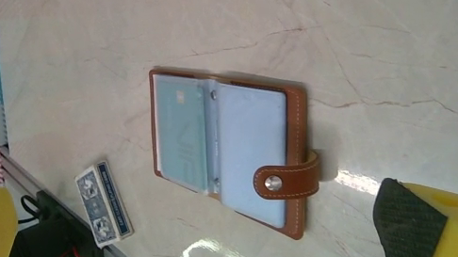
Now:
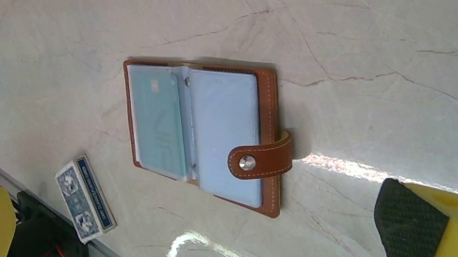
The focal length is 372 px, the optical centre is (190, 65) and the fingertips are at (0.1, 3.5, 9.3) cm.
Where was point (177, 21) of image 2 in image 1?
[206, 33]
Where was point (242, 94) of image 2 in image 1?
[270, 112]
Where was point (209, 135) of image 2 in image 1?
[234, 150]
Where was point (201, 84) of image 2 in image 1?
[228, 98]
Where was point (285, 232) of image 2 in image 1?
[307, 255]
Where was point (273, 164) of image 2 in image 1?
[300, 185]
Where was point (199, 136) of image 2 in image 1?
[223, 151]
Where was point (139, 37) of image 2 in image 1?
[166, 47]
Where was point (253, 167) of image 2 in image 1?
[278, 187]
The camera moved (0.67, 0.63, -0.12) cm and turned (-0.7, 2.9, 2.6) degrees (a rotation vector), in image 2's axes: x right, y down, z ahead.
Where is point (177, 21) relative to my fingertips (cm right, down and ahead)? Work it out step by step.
In image 1: (206, 33)
Lens distortion: small
Corrected for the turn = (206, 33) rotated by (0.7, -2.9, -2.6) degrees = (186, 28)
Disparity in x = 186 − 177 = 9 px, too small to triangulate
Estimated depth ≈ 29.4 cm
Right of the camera = (x − centre x) × depth ÷ focal length = (177 − 190) × 29.4 ÷ 372 = -1.0 cm
Down from the camera = (y − centre y) × depth ÷ focal length = (21 − 65) × 29.4 ÷ 372 = -3.5 cm
Offset = (right, down, depth) − fingertips = (-1.0, -3.5, 29.4) − (0.1, 3.5, 9.3) = (-1.1, -7.0, 20.1) cm
Between the fingers? no
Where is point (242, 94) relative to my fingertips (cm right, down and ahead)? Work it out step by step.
In image 1: (270, 112)
Lens distortion: small
Corrected for the turn = (270, 112) rotated by (0.7, -2.9, -2.6) degrees = (252, 104)
Disparity in x = 252 − 242 = 10 px
Pixels from centre = 252 − 190 = 62 px
Depth = (focal length × move right − pixels from centre × move ahead) ÷ disparity = (372 × 0.67 − 62 × (-0.12)) ÷ 10 = (249.24 − (-7.44)) ÷ 10 = 256.68 ÷ 10 = 25.7 cm
Right of the camera = (x − centre x) × depth ÷ focal length = (242 − 190) × 25.7 ÷ 372 = 3.6 cm
Down from the camera = (y − centre y) × depth ÷ focal length = (94 − 65) × 25.7 ÷ 372 = 2.0 cm
Offset = (right, down, depth) − fingertips = (3.6, 2.0, 25.7) − (0.1, 3.5, 9.3) = (3.5, -1.5, 16.4) cm
Between the fingers? no
